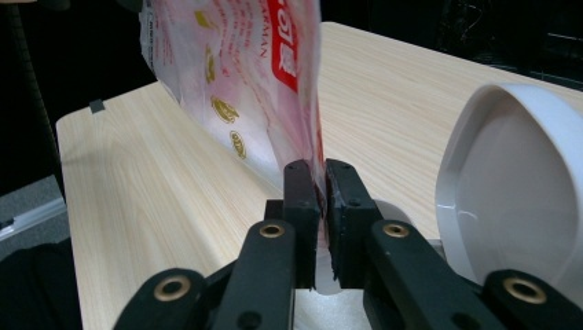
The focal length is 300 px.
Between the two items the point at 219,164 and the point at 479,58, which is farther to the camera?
the point at 479,58

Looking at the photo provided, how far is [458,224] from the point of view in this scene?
0.139 m

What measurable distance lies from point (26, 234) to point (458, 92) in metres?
1.488

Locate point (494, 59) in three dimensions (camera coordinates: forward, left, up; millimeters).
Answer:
(1678, -1150, 594)

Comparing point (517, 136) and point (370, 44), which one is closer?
point (517, 136)

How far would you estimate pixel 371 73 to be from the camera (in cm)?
48.9

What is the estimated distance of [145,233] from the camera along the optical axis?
0.297 metres

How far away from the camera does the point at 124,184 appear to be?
35.4 centimetres

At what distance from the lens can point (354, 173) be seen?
0.317ft

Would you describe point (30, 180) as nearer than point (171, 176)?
No

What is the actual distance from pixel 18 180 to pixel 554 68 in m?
2.481

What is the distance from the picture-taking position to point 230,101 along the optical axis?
16.3 cm

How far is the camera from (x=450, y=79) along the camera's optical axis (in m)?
0.449

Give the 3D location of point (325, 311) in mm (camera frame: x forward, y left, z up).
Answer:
(216, -25, -107)

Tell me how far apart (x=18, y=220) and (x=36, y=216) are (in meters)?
0.068

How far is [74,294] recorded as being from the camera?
13.42 inches
